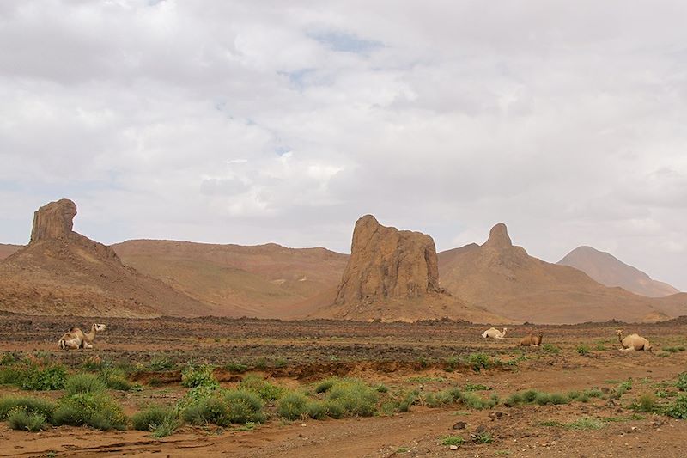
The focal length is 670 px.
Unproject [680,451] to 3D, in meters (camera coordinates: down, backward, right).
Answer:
(3.29, -9.91, 4.98)

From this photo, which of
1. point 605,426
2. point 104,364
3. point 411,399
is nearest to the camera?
point 605,426

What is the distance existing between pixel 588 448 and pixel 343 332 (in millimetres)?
43303

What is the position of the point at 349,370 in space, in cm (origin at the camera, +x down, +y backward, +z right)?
(496, -2348, 23)

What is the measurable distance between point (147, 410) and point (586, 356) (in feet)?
75.7

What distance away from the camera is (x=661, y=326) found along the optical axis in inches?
2648

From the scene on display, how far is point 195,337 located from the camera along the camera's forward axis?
4197 centimetres

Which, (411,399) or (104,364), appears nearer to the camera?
(411,399)

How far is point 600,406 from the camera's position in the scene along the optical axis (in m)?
15.2

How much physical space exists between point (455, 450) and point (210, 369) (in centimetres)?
1068

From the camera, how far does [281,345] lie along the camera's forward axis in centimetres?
3703

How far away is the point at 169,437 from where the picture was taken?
12102mm

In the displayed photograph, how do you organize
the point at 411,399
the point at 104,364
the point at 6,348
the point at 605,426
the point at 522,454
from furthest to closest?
the point at 6,348 > the point at 104,364 > the point at 411,399 > the point at 605,426 > the point at 522,454

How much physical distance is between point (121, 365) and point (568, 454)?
1591cm

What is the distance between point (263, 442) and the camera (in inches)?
479

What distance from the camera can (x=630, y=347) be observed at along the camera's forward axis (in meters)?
33.5

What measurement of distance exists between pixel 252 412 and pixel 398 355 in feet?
53.2

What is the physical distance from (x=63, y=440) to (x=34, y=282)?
7057cm

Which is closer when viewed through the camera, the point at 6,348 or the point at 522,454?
the point at 522,454

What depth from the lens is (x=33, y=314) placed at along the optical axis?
210 ft

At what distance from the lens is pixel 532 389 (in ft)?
58.6

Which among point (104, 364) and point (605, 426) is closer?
point (605, 426)

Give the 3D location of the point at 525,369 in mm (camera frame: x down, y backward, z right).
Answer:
(5375, -25609, 6932)
